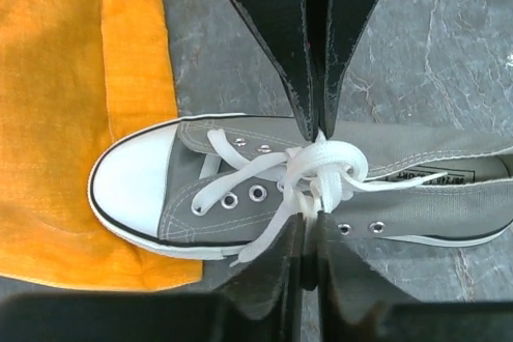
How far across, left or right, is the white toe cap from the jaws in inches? left: 4.1 inches
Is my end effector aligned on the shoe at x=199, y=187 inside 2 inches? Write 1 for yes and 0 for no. 0
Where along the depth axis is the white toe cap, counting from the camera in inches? 9.1 inches
